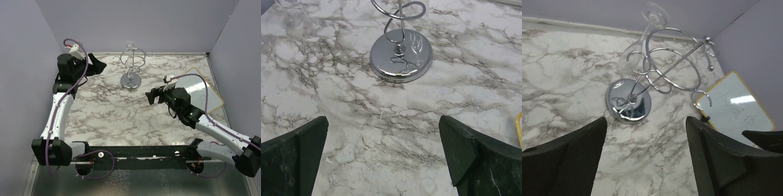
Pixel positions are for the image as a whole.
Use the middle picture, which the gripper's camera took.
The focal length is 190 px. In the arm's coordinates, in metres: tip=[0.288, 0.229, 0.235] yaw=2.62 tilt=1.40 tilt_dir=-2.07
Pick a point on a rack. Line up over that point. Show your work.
Rack: at (401, 56)
Spot straight below the gripper: (405, 167)
Gap right in the picture ≈ 0.006 m (measured in the arm's xy plane; from this camera angle, the point appears left of the landing spot)
Gap up in the picture ≈ 0.229 m
Picture right, in the arm's axes = (cos(yaw), sin(yaw)) = (cos(2.62), sin(2.62)) = (-0.867, 0.498)
Picture up, in the arm's axes = (-sin(yaw), cos(yaw)) = (-0.498, -0.867)
Move = gap right × picture right + gap up × picture up = 0.006 × (-0.867, 0.498) + 0.229 × (-0.498, -0.867) = (-0.119, -0.196) m
New position = tip + move = (0.288, 0.229) + (-0.119, -0.196) = (0.169, 0.033) m
Length of the move = √((-0.119)² + (-0.196)²) = 0.229 m
Lined up already (within 0.02 m)? 0.229 ≥ 0.02, so no
